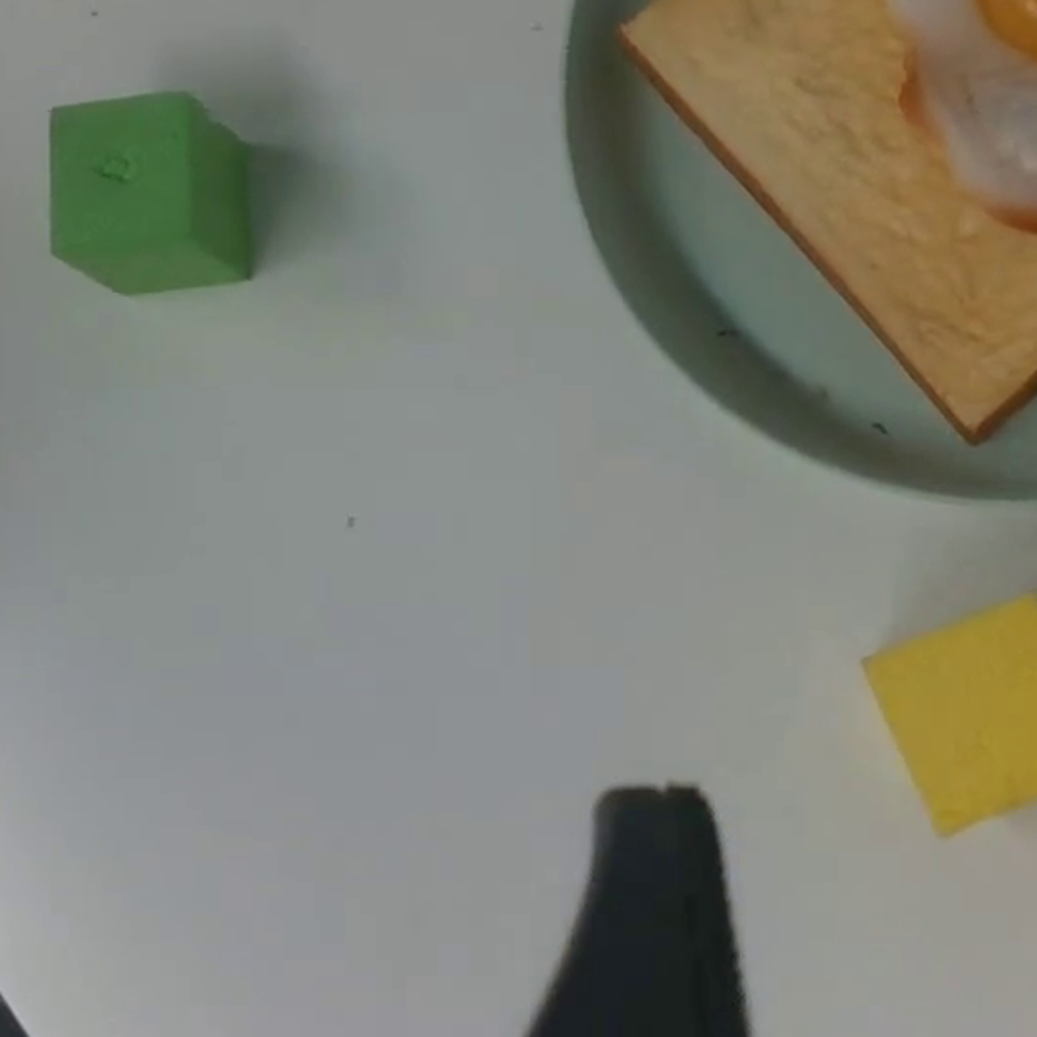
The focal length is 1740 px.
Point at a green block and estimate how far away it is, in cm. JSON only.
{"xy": [145, 160], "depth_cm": 38.9}
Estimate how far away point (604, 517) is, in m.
0.384
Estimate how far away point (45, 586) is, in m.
0.419
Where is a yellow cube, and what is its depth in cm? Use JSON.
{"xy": [976, 685], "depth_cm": 32.3}
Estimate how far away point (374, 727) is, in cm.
39.1
